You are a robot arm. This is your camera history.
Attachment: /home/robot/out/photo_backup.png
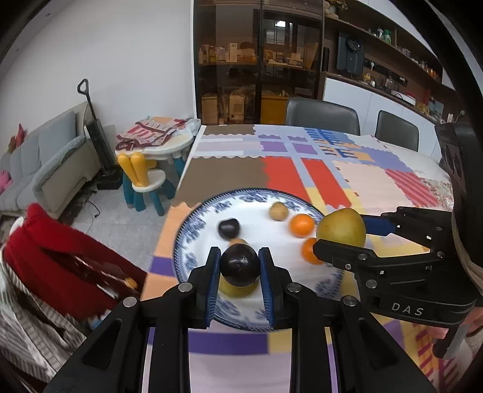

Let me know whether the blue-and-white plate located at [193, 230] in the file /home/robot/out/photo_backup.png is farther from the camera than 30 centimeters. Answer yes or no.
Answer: no
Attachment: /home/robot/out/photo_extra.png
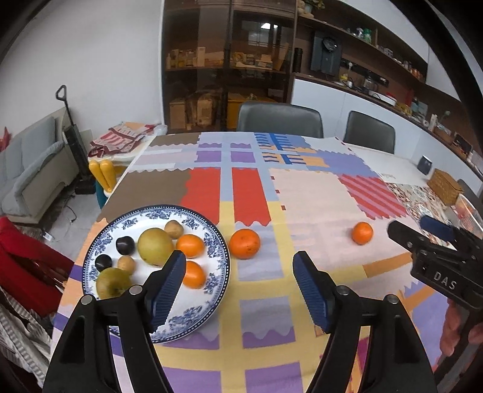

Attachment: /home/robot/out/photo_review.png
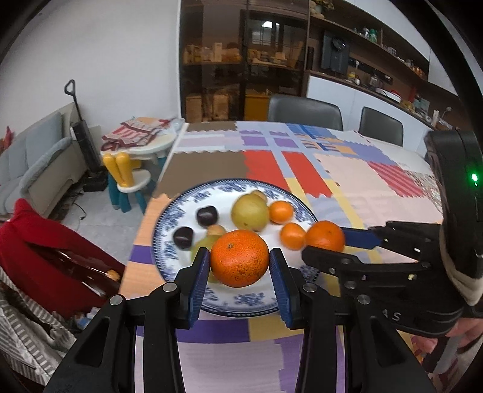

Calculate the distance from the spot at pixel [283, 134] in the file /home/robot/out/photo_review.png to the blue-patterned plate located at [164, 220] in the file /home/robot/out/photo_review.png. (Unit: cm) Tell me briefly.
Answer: Around 45.9 centimeters, point to point.
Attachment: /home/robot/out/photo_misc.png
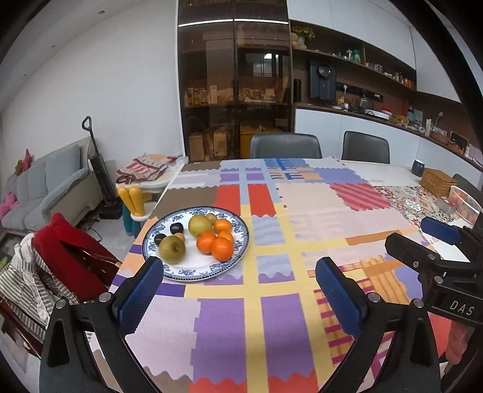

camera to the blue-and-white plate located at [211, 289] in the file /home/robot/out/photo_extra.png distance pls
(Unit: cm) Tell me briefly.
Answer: Approximately 19.7 centimeters.
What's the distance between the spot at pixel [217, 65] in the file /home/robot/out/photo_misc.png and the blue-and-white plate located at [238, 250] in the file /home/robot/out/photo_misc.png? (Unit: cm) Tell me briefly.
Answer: About 136.0 centimeters.
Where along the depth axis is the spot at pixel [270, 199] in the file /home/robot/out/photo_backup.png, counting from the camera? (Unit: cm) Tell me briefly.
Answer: The camera is 29.1 centimeters from the spot at pixel [270, 199] in the file /home/robot/out/photo_backup.png.
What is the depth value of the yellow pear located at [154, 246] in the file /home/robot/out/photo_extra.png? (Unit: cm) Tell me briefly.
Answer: I'd estimate 20.1 centimeters.
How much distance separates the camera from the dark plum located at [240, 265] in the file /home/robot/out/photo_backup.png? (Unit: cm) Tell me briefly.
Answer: I'd say 10.3 centimeters.
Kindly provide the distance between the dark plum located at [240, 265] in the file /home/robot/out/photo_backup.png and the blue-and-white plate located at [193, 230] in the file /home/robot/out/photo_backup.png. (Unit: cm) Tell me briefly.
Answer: Around 15.2 centimeters.
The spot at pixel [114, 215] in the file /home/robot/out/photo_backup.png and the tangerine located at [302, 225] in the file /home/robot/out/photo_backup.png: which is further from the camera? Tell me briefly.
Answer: The spot at pixel [114, 215] in the file /home/robot/out/photo_backup.png, by depth.
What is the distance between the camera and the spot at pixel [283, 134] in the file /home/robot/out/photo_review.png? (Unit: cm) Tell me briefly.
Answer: 53.9 centimeters or so.
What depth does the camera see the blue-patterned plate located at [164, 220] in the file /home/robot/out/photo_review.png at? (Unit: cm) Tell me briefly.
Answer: It's 23.2 centimeters away.
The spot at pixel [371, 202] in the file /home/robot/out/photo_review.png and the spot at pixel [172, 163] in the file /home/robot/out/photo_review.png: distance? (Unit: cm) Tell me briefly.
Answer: Around 42.1 centimeters.
